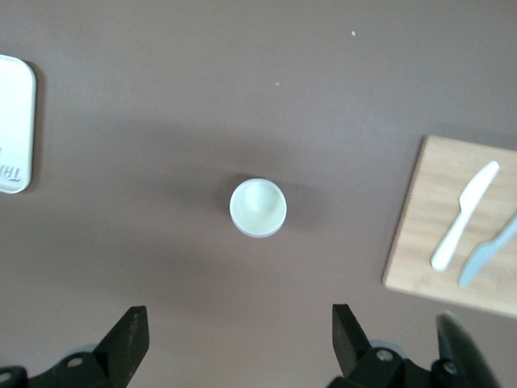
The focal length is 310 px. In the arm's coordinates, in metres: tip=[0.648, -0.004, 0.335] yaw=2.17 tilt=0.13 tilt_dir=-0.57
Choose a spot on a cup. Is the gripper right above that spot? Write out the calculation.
Cup: pixel (257, 202)
Where the gripper would land: (276, 200)
Gap right in the image ≈ -0.029 m
Gap up in the image ≈ -0.005 m
Image right, in the arm's axes = (cos(yaw), sin(yaw)) = (cos(2.17), sin(2.17)) = (-0.564, 0.826)
Image up, in the arm's axes = (-sin(yaw), cos(yaw)) = (-0.826, -0.564)
Move = gap right × image right + gap up × image up = -0.029 × (-0.564, 0.826) + (-0.005) × (-0.826, -0.564) = (0.020, -0.021) m
Target = tip + move = (0.648, -0.004) + (0.020, -0.021) = (0.668, -0.025) m
Distance to move = √(0.020² + (-0.021)²) = 0.029 m
Lined up (within 0.02 m)? 0.029 ≥ 0.02, so no
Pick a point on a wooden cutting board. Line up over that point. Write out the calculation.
Wooden cutting board: pixel (449, 162)
Where the gripper would land: (276, 200)
Gap right in the image ≈ 0.248 m
Gap up in the image ≈ 0.055 m
Image right, in the arm's axes = (cos(yaw), sin(yaw)) = (cos(2.17), sin(2.17)) = (-0.564, 0.826)
Image up, in the arm's axes = (-sin(yaw), cos(yaw)) = (-0.826, -0.564)
Move = gap right × image right + gap up × image up = 0.248 × (-0.564, 0.826) + 0.055 × (-0.826, -0.564) = (-0.185, 0.174) m
Target = tip + move = (0.648, -0.004) + (-0.185, 0.174) = (0.463, 0.170) m
Distance to move = √((-0.185)² + 0.174²) = 0.254 m
Lined up before moving (within 0.02 m)? 0.254 ≥ 0.02, so no
